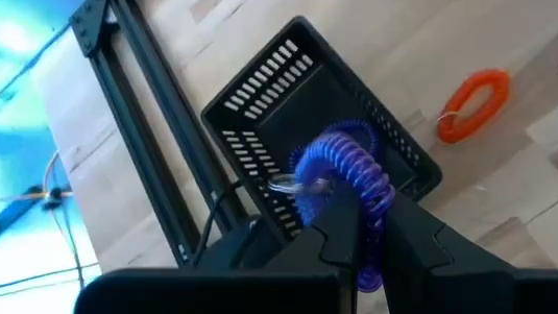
Would it be a mistake to describe the orange coil at pixel (455,131) as being to the right of the purple coil at pixel (334,153) in this photo? Return JSON. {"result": "no"}
If a person described the orange coil at pixel (455,131) as being to the left of the purple coil at pixel (334,153) here, did they make an error? Return JSON. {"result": "yes"}
If the camera may only move in a straight line, which of the purple coil at pixel (334,153) or the orange coil at pixel (455,131) is the longer trip to bump? Return JSON. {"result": "the orange coil"}
